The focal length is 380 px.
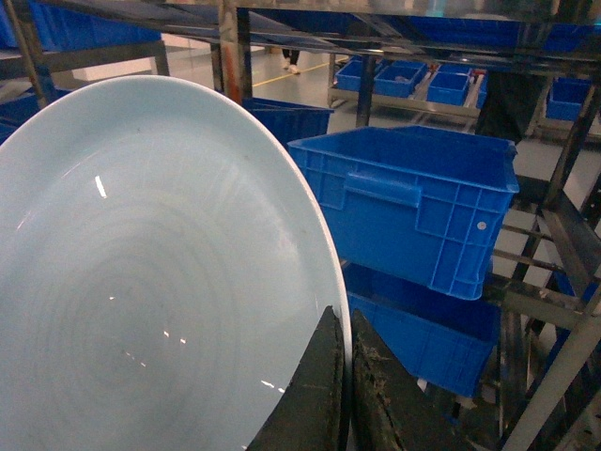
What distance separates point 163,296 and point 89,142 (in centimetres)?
6.8

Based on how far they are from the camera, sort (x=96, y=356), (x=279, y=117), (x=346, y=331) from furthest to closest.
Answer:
(x=279, y=117), (x=96, y=356), (x=346, y=331)

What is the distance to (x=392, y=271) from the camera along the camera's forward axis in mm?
573

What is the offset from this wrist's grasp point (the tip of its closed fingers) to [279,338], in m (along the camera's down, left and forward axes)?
(0.008, 0.017, 0.009)

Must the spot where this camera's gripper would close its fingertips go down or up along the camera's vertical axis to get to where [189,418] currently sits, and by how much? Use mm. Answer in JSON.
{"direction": "down", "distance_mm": 34}

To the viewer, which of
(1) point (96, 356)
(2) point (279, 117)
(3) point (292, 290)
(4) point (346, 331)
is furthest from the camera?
(2) point (279, 117)

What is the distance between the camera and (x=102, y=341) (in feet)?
0.44

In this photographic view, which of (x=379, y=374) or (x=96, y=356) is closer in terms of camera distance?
(x=379, y=374)

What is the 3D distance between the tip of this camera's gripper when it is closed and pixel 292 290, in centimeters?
1.7

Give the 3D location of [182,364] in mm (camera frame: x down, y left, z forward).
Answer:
(42, 40, 122)

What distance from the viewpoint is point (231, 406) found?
111 mm

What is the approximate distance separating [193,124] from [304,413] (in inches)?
3.95

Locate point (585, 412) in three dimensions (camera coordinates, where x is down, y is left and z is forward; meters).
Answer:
(0.344, -0.540, 0.722)

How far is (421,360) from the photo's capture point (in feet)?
3.10

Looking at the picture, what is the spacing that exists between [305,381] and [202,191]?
0.08m

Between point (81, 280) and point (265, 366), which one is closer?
point (265, 366)

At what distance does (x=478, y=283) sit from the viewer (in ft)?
1.69

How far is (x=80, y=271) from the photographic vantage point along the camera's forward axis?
0.14m

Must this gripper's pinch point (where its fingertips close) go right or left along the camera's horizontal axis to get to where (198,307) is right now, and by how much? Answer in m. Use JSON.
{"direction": "left", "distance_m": 0.044}

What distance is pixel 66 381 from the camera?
0.13 metres

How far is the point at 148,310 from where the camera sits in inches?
5.15

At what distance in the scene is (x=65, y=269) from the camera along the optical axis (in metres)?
0.14

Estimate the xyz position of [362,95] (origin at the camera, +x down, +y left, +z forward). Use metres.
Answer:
(-0.487, -0.198, 1.321)

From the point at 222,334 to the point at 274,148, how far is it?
0.06 m

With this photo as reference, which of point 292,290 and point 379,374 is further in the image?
point 292,290

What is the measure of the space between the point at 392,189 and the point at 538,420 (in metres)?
0.57

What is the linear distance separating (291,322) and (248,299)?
17 mm
